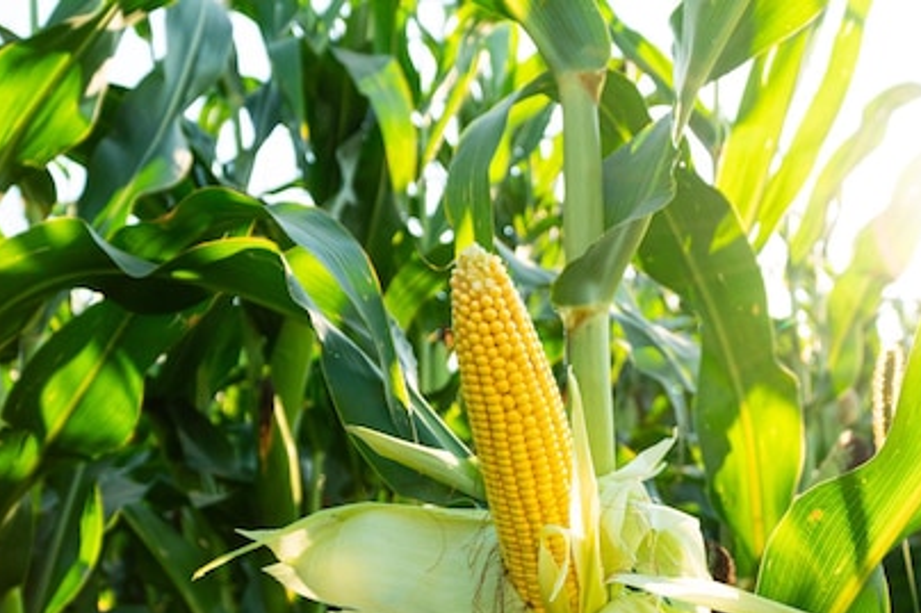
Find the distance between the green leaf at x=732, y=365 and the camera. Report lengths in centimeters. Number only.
103.9

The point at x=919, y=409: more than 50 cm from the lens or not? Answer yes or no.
Yes.

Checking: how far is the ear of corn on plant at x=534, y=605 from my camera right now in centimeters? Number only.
91.2

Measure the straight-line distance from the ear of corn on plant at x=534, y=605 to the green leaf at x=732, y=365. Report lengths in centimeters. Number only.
20.3

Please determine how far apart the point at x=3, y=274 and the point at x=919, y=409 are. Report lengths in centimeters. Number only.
51.2

